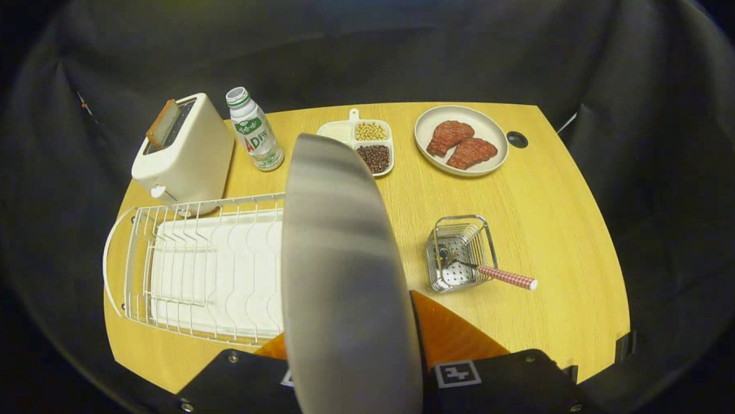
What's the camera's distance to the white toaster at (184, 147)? 346 mm
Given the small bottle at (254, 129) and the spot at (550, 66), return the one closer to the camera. the small bottle at (254, 129)
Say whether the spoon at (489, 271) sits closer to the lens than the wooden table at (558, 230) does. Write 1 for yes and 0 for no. 1
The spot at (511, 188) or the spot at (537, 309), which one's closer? the spot at (537, 309)
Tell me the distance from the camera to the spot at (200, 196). 403 mm
